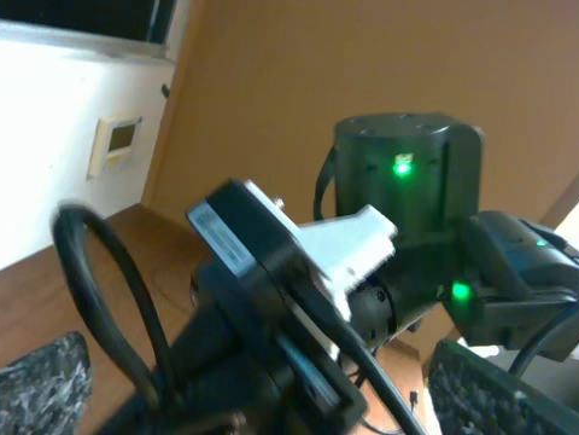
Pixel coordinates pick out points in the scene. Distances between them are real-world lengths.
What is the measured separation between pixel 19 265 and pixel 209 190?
0.443 metres

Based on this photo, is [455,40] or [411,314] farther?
[455,40]

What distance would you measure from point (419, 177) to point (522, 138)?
0.701 m

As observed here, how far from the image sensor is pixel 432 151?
0.616ft

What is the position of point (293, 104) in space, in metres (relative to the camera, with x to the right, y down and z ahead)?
(0.008, -0.247, 0.861)

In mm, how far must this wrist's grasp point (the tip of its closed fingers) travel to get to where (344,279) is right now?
48

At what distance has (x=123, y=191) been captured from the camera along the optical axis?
36.32 inches

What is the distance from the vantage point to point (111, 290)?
71.2 cm

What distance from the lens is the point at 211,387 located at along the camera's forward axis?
151 millimetres

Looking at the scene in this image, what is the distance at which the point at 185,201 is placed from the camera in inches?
39.47

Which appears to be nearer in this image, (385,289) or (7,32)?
(385,289)

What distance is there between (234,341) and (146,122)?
2.702ft

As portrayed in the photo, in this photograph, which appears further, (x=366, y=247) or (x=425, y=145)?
(x=425, y=145)

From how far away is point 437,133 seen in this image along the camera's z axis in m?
0.186

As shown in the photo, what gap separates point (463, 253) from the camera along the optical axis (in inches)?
8.47

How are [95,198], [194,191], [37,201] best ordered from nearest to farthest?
1. [37,201]
2. [95,198]
3. [194,191]

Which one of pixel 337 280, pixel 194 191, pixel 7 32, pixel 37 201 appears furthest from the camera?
pixel 194 191

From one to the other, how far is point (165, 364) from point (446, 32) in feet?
2.609

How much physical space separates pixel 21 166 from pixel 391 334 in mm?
616

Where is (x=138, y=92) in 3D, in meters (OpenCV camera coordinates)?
(-0.314, -0.259, 0.793)

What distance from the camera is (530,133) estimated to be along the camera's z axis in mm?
760

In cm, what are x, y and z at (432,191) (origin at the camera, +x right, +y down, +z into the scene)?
(7.0, -1.3, 19.7)

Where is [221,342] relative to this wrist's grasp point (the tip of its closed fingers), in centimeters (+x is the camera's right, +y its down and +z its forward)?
(-2.1, 1.6, 6.1)

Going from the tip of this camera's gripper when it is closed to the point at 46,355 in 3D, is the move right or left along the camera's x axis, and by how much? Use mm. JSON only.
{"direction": "left", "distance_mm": 42}

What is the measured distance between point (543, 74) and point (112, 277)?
0.884 m

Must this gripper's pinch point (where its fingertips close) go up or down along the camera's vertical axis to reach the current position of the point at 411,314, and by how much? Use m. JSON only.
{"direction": "down", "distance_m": 0.020}

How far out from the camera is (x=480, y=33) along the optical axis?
0.733m
